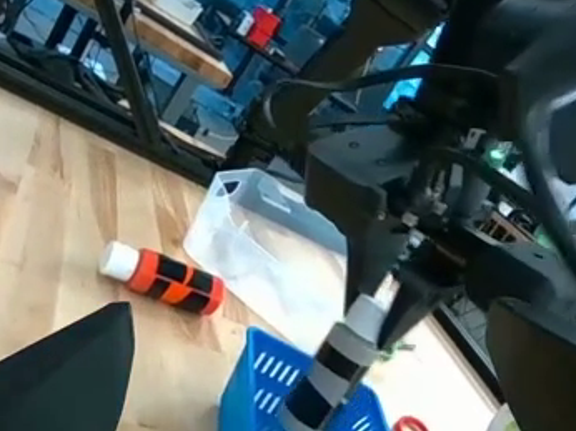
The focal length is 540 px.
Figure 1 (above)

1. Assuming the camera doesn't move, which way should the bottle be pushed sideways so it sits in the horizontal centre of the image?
Right
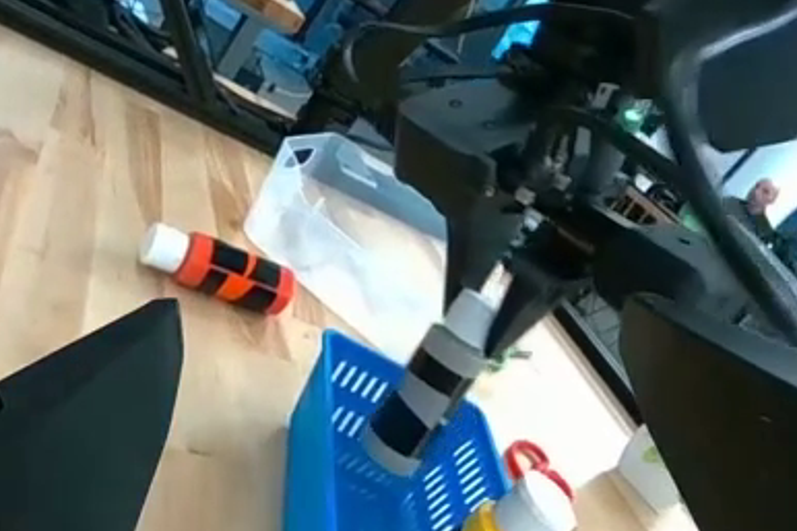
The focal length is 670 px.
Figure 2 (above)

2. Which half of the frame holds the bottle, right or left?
Left
